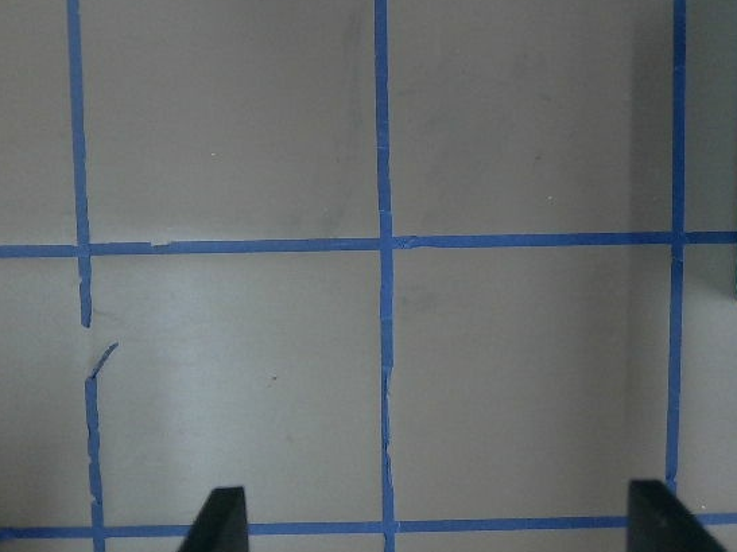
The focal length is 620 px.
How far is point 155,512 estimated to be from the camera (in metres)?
0.54

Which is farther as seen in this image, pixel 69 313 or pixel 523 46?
pixel 69 313

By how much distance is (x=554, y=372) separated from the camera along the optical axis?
51.7 centimetres

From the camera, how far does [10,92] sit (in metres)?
0.51

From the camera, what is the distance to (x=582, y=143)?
497mm

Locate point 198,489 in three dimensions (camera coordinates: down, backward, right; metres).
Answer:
(0.181, -0.535, -0.143)

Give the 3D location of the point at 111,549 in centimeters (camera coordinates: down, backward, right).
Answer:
(23.4, -54.2, -21.9)

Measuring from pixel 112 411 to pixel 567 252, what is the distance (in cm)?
40.1

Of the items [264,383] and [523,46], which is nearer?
[523,46]

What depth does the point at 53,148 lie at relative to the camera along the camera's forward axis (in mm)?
509

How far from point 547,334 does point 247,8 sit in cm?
35.8

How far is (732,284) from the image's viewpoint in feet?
1.66

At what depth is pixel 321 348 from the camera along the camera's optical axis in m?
0.52

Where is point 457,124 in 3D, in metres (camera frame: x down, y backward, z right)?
(-0.122, -0.498, 0.072)

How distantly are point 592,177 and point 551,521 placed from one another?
11.54 inches

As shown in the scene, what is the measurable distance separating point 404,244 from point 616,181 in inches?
7.08

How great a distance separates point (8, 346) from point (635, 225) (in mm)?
526

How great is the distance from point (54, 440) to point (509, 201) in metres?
0.43

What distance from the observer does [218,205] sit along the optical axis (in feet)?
1.68

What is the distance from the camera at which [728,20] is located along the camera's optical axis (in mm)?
484
